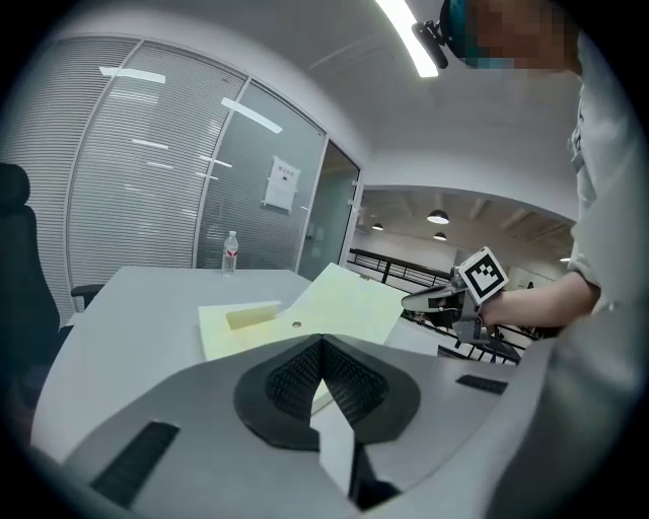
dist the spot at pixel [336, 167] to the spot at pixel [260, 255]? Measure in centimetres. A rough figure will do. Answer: 157 centimetres
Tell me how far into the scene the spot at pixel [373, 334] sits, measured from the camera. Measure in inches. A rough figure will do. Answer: 15 inches
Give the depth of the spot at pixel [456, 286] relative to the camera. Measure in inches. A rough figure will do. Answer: 9 inches
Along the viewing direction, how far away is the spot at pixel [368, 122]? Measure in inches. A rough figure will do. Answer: 79 inches
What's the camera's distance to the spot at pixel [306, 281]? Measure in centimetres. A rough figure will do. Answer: 95 centimetres
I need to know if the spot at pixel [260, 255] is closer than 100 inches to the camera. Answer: yes
